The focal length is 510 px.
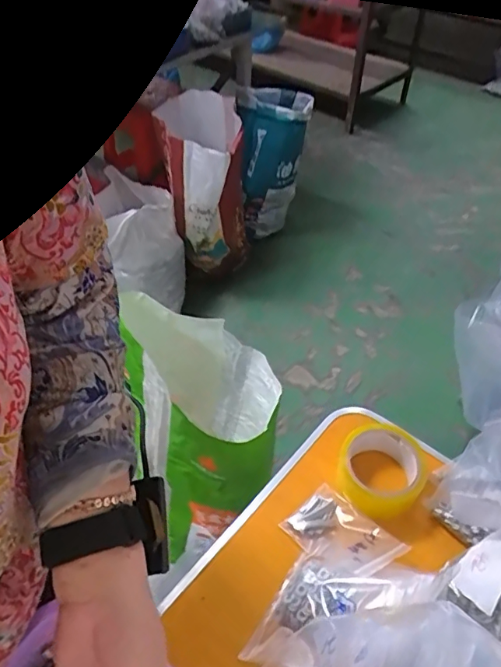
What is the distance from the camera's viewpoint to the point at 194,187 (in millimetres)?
1461

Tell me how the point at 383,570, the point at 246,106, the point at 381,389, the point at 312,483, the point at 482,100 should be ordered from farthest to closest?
the point at 482,100 → the point at 246,106 → the point at 381,389 → the point at 312,483 → the point at 383,570

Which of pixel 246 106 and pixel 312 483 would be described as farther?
pixel 246 106

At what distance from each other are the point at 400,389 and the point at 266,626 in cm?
108.8

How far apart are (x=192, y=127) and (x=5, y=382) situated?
1.521m

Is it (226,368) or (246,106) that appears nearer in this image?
(226,368)

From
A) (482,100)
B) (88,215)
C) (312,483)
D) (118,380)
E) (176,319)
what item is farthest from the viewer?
(482,100)

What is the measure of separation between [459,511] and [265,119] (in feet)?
4.807

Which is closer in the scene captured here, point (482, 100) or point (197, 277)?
point (197, 277)

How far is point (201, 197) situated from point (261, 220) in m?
0.470

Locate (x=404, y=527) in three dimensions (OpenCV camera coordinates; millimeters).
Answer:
(174, 220, 573)

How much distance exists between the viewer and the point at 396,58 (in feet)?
7.263

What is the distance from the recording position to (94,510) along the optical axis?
0.337 meters

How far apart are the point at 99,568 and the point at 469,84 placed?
9.254 feet

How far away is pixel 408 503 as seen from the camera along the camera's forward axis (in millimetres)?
582

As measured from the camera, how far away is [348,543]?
1.814 feet

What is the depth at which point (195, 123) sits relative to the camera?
1591 millimetres

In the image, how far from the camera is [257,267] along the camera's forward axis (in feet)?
6.218

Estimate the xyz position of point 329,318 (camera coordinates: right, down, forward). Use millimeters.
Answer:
(269, -52, 1728)

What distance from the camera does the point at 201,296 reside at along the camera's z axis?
73.59 inches

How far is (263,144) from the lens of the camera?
174.4cm

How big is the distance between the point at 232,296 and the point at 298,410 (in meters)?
0.490

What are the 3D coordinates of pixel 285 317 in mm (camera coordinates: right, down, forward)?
(116, -53, 1698)
